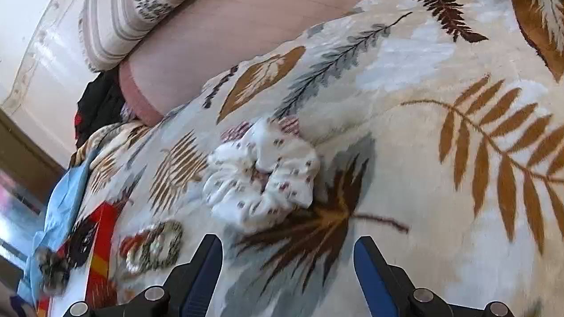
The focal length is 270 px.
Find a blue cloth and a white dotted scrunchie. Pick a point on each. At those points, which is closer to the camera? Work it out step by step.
Blue cloth: at (65, 200), depth ≈ 63.7 cm
White dotted scrunchie: at (238, 194), depth ≈ 19.4 cm
Depths: 19.4 < 63.7
Closer to the camera: white dotted scrunchie
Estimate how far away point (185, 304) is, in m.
0.07
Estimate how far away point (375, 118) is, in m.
0.22
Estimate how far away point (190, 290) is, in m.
0.08
